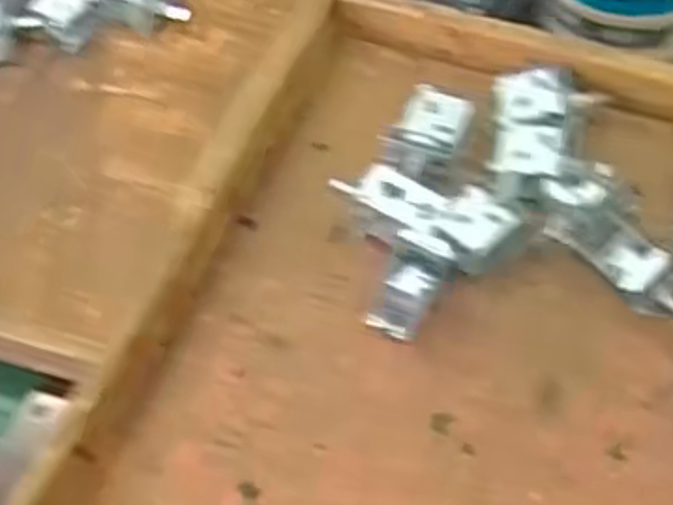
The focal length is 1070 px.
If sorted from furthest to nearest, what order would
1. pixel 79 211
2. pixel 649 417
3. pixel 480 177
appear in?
1. pixel 79 211
2. pixel 480 177
3. pixel 649 417

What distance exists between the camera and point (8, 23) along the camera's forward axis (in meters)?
0.68

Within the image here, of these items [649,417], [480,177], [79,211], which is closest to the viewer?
[649,417]

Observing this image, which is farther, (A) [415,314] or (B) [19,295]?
(B) [19,295]

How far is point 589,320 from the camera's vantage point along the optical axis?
1.628 ft

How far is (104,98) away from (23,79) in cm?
5.3

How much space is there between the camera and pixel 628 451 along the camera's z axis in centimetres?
47.0

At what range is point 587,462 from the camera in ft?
1.54

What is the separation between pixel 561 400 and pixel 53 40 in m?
0.39

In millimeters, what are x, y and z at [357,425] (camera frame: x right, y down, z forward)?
(10, 80, 494)

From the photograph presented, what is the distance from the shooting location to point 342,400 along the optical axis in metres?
0.50

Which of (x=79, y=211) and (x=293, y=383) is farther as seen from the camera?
(x=79, y=211)

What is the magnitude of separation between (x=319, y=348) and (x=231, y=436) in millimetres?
59

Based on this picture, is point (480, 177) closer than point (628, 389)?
No

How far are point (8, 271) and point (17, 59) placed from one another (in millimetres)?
152

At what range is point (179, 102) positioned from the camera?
0.65m

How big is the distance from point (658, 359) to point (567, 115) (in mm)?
135

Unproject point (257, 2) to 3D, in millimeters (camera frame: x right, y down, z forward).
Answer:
(-49, -156, 678)

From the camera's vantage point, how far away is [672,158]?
544mm

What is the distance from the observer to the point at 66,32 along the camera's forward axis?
0.67 m

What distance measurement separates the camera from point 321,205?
0.55 metres

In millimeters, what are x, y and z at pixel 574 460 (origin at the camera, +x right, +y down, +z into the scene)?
(107, 94, 471)

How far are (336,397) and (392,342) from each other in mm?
38
